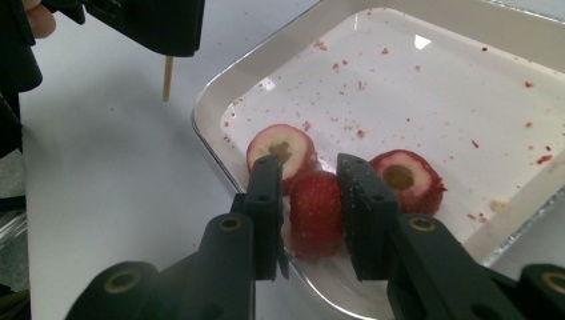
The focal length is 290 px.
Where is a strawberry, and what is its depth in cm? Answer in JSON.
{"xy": [407, 172], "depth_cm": 10.3}
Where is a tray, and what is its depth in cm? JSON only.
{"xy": [428, 76], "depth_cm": 14.5}
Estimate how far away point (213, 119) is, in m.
0.168
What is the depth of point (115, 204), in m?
0.164
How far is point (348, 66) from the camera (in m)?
0.164
